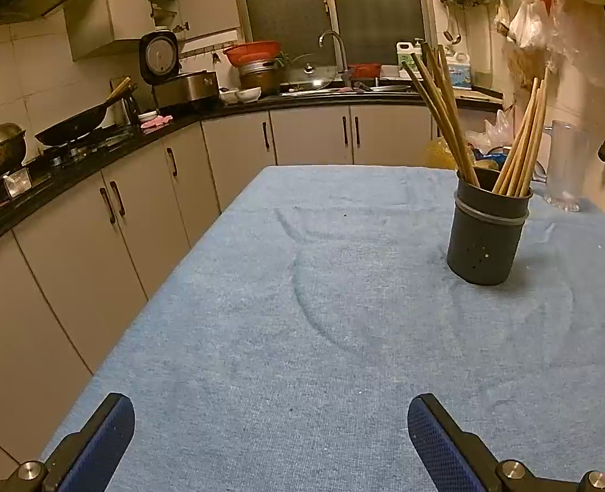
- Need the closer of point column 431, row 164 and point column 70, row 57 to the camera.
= point column 431, row 164
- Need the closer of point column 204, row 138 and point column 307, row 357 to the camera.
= point column 307, row 357
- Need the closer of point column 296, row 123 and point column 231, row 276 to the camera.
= point column 231, row 276
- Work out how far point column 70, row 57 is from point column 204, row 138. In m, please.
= 0.860
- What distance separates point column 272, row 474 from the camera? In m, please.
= 0.169
